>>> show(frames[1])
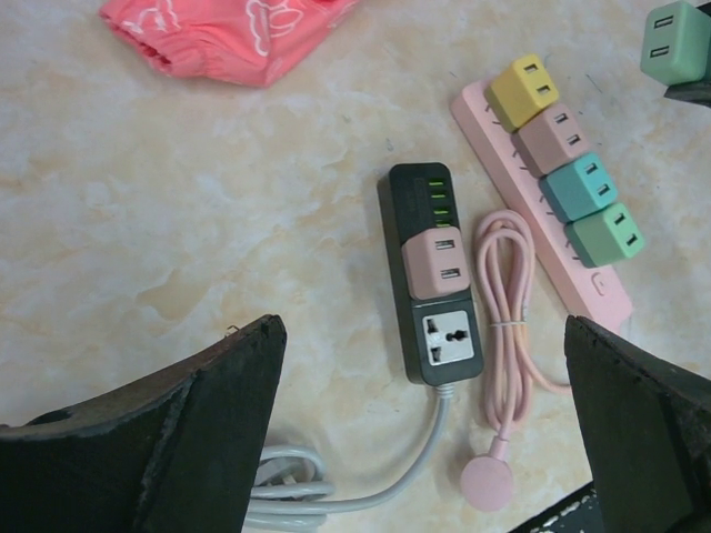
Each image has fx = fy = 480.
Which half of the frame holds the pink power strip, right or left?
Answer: right
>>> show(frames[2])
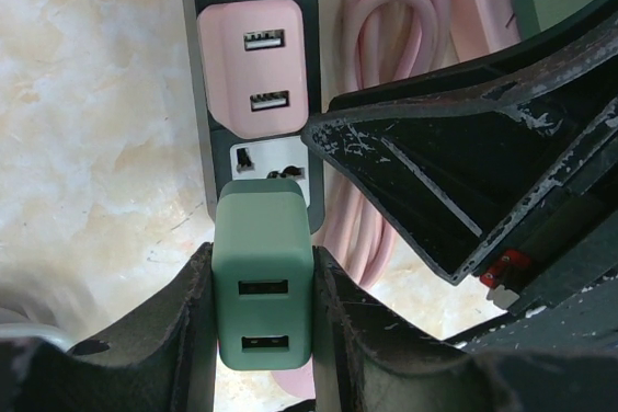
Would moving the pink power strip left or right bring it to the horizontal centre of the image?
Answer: left
